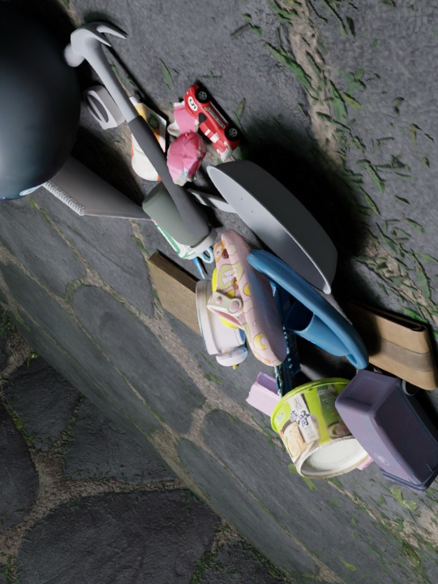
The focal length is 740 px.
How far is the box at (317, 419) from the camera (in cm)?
127.4
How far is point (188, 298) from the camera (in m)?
1.32
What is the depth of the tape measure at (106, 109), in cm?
108.6
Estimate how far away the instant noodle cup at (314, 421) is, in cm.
108.8
